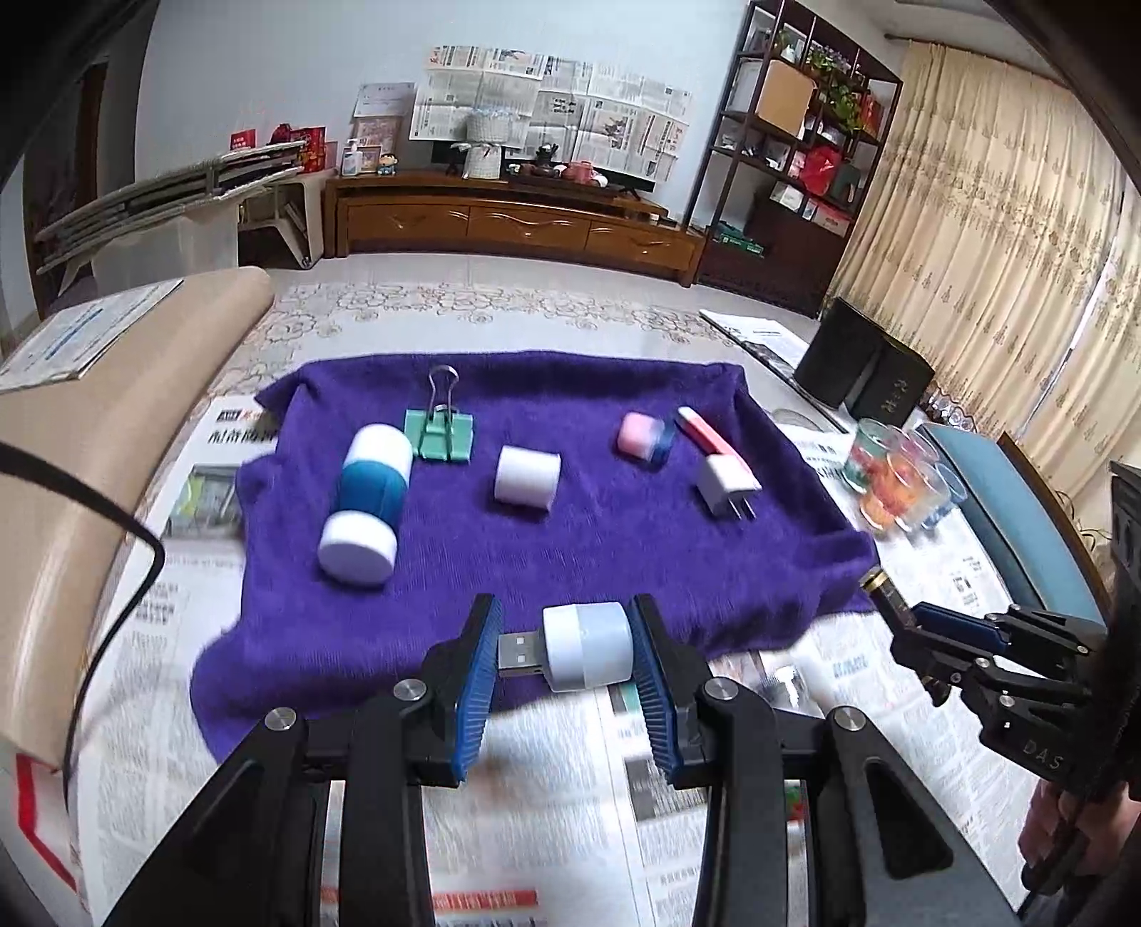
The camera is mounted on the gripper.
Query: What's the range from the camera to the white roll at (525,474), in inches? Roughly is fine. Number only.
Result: 9
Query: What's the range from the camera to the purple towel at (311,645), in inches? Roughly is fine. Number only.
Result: 5
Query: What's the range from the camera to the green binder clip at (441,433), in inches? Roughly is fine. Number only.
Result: 10
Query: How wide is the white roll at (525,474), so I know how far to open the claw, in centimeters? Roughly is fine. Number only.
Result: 3
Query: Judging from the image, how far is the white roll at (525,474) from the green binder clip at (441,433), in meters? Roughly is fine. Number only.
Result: 0.06
